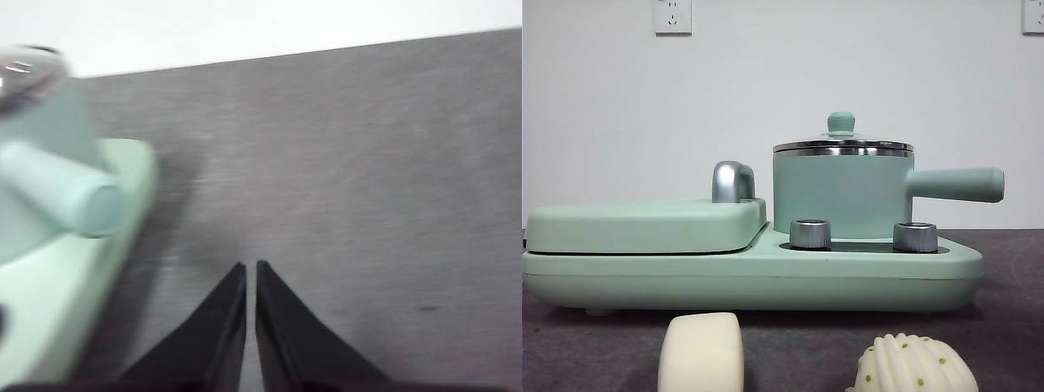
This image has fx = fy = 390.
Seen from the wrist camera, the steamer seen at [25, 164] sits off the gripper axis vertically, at 4 mm up.
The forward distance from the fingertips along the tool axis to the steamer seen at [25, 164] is 96 mm.
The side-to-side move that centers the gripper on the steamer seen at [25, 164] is 120 mm left.
